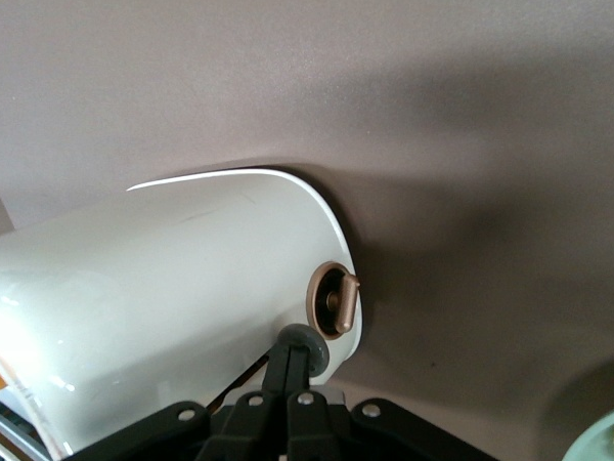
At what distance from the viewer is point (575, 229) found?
0.167m

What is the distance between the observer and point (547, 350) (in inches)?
7.60

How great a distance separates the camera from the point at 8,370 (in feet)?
0.411

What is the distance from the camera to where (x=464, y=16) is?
16.2cm

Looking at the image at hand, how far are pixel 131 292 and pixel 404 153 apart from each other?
0.140 metres

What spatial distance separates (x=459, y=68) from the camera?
6.68 inches

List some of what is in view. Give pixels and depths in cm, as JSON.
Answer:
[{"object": "cream-white toaster", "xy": [182, 277], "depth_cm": 15.1}, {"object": "toaster button", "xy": [309, 344], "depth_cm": 15.6}, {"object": "brown dial", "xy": [334, 299], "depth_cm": 20.2}]

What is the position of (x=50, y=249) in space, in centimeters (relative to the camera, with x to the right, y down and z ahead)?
(-9.8, 0.7, 15.4)

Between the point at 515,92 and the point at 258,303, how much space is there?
0.140m

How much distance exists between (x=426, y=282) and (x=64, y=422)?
6.81 inches

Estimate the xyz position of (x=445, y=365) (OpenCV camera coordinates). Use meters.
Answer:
(0.082, 0.080, 0.232)

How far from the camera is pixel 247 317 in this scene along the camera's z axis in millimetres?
161

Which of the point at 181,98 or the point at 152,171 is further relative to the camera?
the point at 152,171

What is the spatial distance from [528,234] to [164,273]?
15.9 cm

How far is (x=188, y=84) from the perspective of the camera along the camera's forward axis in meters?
0.267

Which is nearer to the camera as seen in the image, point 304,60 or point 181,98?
point 304,60

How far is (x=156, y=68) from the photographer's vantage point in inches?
11.02

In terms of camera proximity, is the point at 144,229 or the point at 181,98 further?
the point at 181,98
